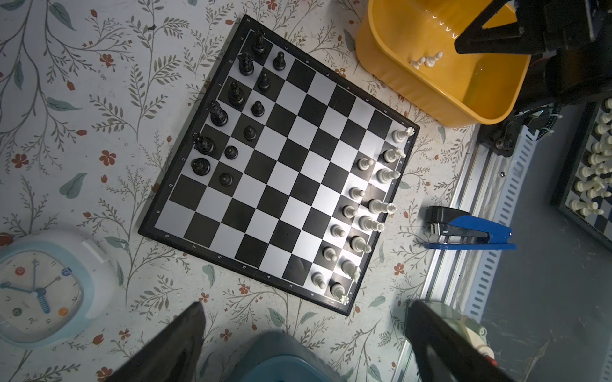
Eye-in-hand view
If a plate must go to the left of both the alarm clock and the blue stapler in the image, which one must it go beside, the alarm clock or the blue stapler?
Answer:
the alarm clock
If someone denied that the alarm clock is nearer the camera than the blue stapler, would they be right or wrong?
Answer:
wrong
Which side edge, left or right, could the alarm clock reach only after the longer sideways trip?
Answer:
right
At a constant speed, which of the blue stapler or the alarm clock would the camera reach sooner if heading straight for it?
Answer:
the alarm clock
